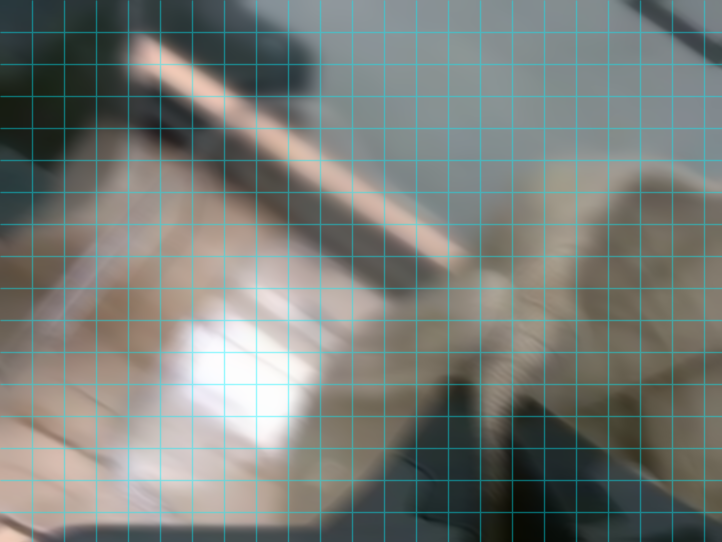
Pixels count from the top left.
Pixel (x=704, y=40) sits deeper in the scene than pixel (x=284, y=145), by 49.0 in.
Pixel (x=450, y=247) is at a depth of 12.7 in.
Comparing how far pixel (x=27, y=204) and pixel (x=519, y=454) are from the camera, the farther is pixel (x=27, y=204).
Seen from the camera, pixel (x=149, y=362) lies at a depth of 11.7 in.
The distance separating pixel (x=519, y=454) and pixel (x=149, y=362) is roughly 10.0 in.
